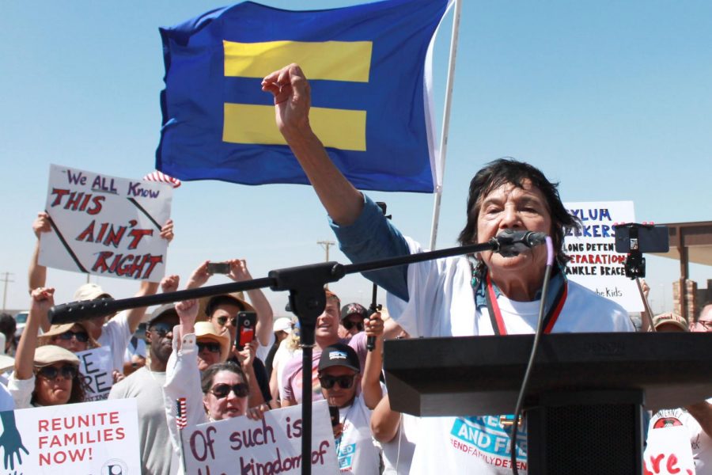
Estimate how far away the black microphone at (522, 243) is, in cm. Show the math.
Edge pixels: (491, 240), (545, 240)
True size across the line of sight ≈ 13.4 cm
Size in the image = 545 - 491 = 54 px
Focal length ≈ 700 px
Distance from the camera = focal length · true size / size in the image = 700 · 13.4 / 54 = 173.7 cm
